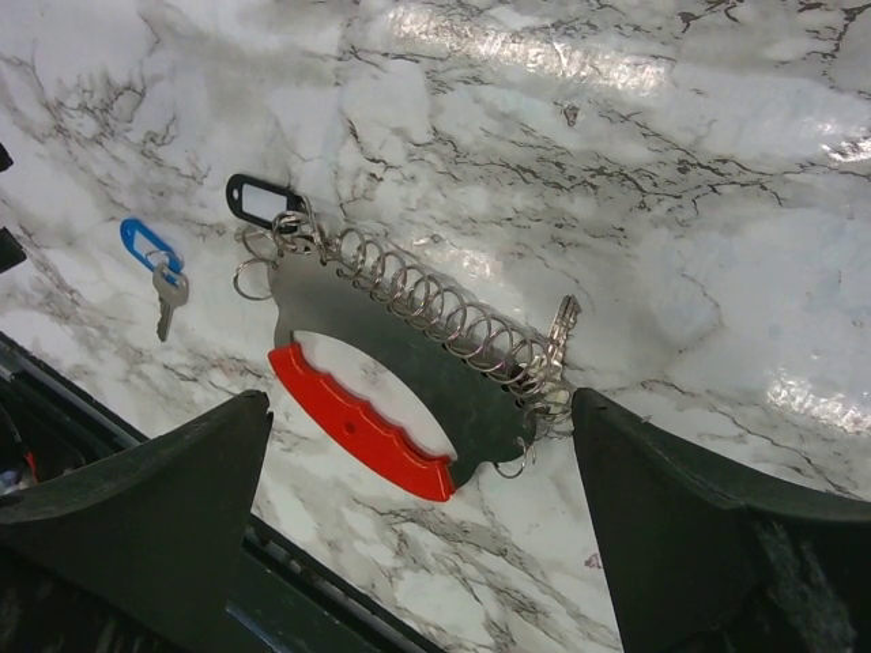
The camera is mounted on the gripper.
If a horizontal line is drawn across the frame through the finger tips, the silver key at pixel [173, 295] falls above it.
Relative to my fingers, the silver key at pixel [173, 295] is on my left.
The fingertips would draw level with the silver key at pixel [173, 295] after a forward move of 132 mm.
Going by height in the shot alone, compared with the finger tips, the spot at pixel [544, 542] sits lower.
